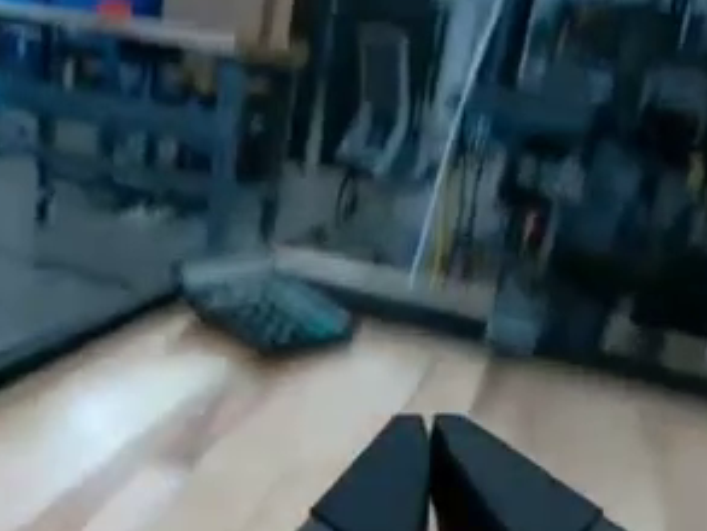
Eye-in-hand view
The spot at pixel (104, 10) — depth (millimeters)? 3194 mm
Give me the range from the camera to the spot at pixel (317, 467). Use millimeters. 489 mm
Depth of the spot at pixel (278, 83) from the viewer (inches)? 151.4 in
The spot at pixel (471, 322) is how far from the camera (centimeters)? 78.1 cm
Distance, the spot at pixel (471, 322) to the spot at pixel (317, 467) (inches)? 13.0 in
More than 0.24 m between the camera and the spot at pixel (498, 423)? yes
